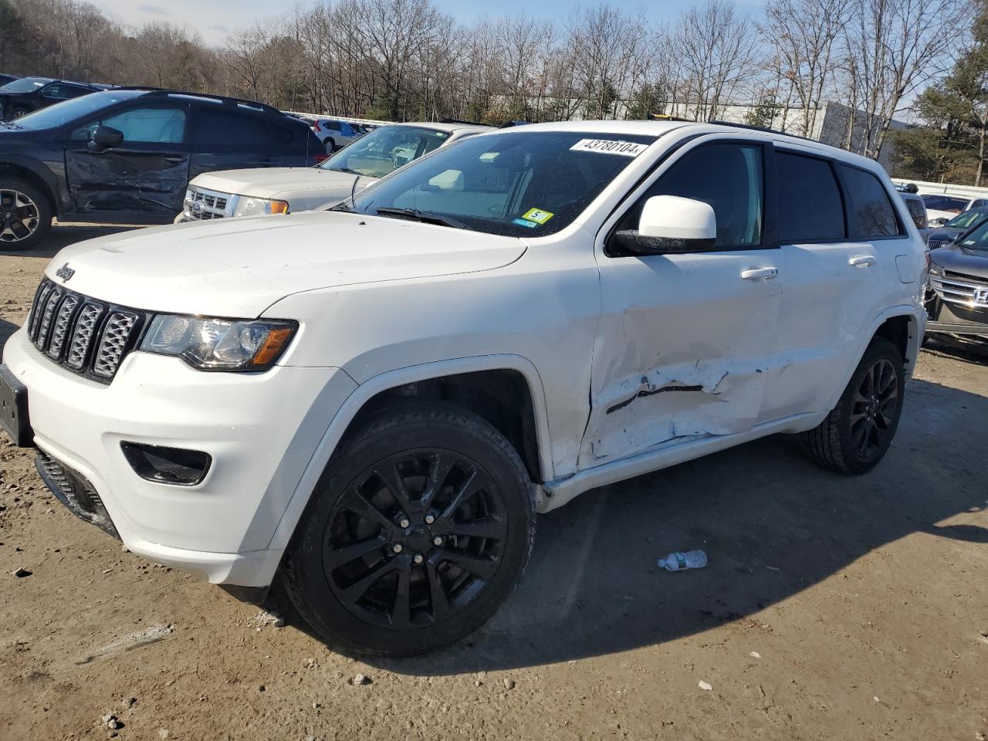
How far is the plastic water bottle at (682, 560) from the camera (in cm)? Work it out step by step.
Edge pixels: (657, 564), (707, 558)
Real size ≈ 22.4 cm
Size in the image = √((707 - 657)² + (564 - 558)²) = 50 px
Focal length ≈ 810 px
Distance = focal length × real size / size in the image = 810 × 22.4 / 50 = 362.9 cm
